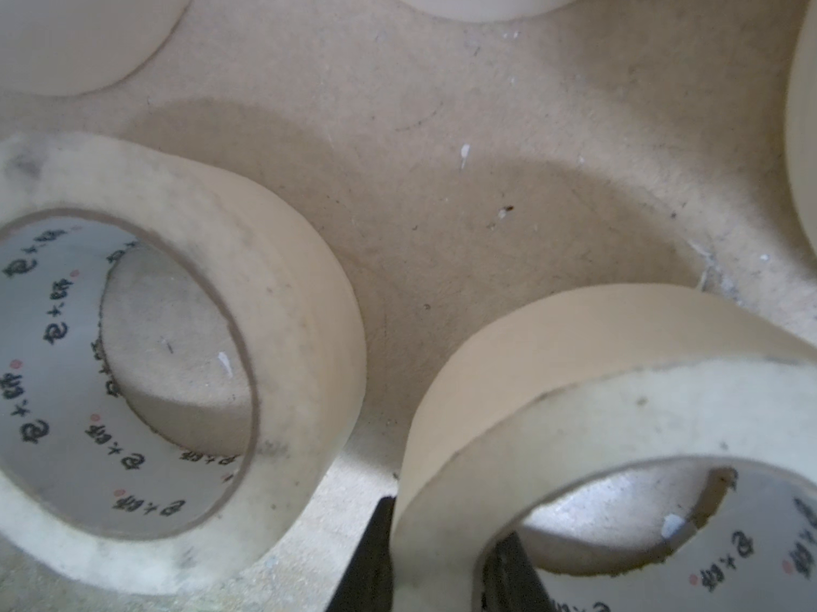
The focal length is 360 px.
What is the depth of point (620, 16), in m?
0.098
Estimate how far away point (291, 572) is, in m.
0.137
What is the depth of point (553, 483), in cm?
6.1
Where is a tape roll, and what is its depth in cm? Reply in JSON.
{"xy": [142, 515], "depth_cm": 10.3}
